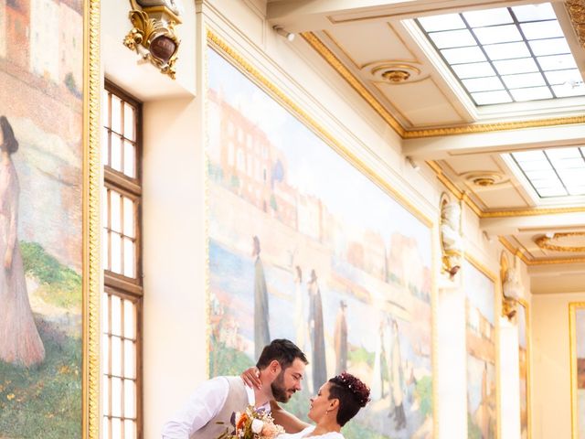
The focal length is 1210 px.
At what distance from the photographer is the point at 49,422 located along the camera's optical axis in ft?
30.7

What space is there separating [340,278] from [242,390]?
8.56 m

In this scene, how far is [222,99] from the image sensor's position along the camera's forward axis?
13711mm

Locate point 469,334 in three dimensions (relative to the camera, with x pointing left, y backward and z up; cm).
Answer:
(-398, -2730, -258)

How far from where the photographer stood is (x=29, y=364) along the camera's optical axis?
9188 mm

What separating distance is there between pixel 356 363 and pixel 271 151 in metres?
4.89

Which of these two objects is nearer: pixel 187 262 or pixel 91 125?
pixel 91 125

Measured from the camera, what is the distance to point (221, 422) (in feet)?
31.1

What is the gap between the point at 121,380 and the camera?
12.3 metres

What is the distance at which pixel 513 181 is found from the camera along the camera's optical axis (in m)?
26.3

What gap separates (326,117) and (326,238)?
1.78 metres

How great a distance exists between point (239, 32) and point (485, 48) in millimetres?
5850

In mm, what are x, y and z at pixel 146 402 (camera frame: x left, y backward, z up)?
(1521, -12641, -1912)

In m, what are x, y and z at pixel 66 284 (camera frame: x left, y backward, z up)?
(1.82, -9.76, -0.53)

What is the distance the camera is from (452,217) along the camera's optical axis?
2553 cm

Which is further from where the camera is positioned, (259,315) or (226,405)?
(259,315)

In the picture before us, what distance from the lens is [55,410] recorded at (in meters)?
9.44

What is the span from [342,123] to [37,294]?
986 centimetres

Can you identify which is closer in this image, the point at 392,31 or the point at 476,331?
the point at 392,31

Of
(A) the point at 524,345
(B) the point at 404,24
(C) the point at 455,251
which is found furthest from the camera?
(A) the point at 524,345

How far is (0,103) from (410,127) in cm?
1369

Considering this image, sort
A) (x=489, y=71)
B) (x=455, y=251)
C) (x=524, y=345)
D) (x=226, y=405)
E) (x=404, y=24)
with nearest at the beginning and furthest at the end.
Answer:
(x=226, y=405) < (x=404, y=24) < (x=489, y=71) < (x=455, y=251) < (x=524, y=345)

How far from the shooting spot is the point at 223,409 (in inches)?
376
